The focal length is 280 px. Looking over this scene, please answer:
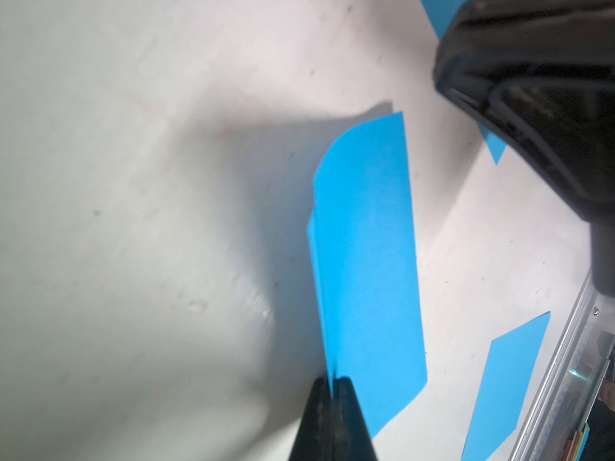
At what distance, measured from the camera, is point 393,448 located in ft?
0.43

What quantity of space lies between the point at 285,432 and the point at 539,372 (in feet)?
0.99

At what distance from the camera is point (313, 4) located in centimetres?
6.1

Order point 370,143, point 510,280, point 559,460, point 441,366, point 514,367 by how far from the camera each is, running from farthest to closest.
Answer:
point 559,460 > point 514,367 > point 510,280 > point 441,366 > point 370,143

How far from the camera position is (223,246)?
0.07 metres

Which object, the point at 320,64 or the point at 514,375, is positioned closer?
the point at 320,64

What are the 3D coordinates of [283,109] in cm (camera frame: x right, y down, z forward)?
(-0.5, -2.5, 6.4)

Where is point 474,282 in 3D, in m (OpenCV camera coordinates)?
(0.086, 0.025, 0.136)

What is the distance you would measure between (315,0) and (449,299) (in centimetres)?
12.0

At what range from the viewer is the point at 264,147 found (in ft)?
0.21

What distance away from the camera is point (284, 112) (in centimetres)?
6.4

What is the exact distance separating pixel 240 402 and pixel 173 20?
83 mm

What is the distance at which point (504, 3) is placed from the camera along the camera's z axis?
0.06 metres

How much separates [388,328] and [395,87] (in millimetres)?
78

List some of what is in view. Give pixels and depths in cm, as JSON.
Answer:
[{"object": "blue paper", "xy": [368, 266], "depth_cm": 9.2}]

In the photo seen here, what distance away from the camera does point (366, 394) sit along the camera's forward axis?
4.21 inches

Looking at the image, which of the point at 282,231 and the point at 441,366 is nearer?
the point at 282,231

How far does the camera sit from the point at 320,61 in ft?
0.21
